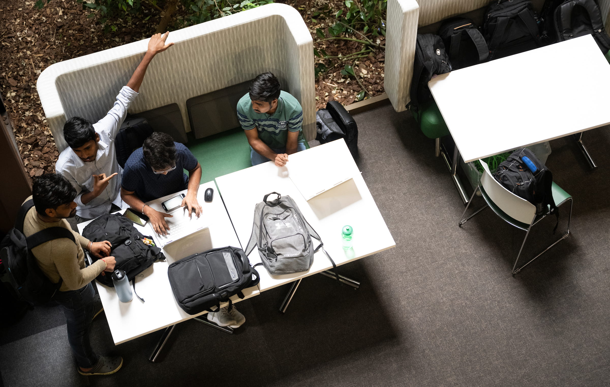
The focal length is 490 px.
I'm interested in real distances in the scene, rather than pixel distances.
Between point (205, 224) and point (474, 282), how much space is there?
1.97 metres

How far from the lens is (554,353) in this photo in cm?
327

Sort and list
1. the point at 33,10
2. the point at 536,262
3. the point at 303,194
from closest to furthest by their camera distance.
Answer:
1. the point at 303,194
2. the point at 536,262
3. the point at 33,10

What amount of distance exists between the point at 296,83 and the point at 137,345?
214 cm

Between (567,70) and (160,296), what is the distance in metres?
3.15

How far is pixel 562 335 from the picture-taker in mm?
3322

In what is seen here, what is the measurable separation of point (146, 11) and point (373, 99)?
7.84 ft

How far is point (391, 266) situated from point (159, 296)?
1699 millimetres

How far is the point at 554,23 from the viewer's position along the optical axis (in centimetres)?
383

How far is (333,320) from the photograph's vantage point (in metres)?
3.47

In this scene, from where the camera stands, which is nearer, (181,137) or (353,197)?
(353,197)

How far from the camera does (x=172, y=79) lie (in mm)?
3436

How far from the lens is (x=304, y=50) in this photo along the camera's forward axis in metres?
3.24

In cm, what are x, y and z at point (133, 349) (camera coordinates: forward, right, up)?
(338, -118, -107)

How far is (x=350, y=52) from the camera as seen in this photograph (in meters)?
4.73

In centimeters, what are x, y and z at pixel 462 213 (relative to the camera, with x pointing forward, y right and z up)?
(380, 122, -16)

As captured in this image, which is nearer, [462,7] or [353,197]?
[353,197]

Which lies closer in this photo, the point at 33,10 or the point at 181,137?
the point at 181,137

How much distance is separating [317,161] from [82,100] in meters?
1.60

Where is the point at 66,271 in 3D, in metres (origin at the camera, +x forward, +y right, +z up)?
(2.53, -1.23, -0.40)

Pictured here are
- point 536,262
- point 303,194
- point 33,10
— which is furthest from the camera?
point 33,10

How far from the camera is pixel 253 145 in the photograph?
338cm

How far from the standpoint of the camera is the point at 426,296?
351cm
